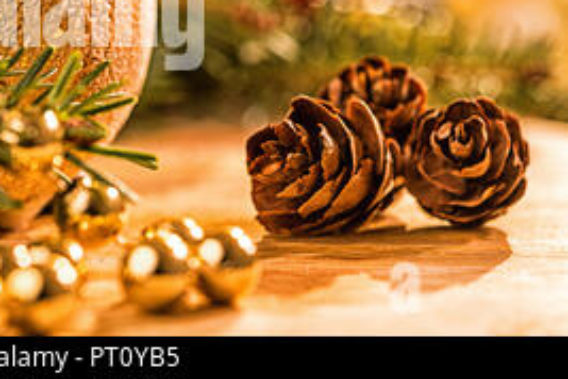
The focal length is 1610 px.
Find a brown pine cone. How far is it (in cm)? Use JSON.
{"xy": [320, 169], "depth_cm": 21.4}
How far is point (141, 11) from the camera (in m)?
0.225
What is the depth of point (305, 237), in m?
0.219
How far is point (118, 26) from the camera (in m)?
0.220
